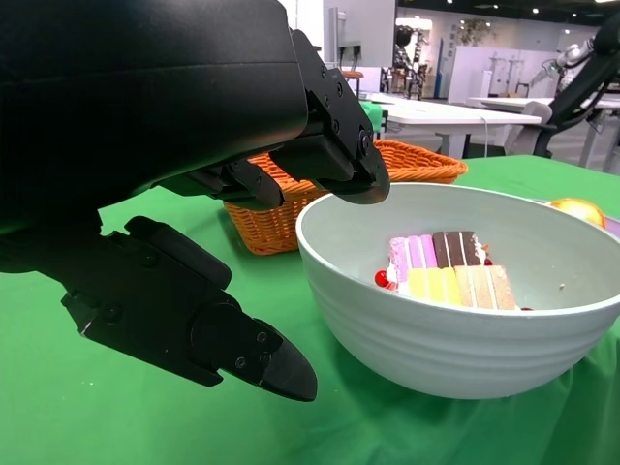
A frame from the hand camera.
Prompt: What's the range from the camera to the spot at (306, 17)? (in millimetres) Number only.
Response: 1835

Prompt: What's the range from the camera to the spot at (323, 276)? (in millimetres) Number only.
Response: 197

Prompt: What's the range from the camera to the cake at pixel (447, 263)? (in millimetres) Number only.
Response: 286

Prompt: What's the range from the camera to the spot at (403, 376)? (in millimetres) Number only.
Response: 197

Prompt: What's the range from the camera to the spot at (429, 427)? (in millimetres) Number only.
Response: 219

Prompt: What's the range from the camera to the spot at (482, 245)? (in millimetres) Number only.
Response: 318

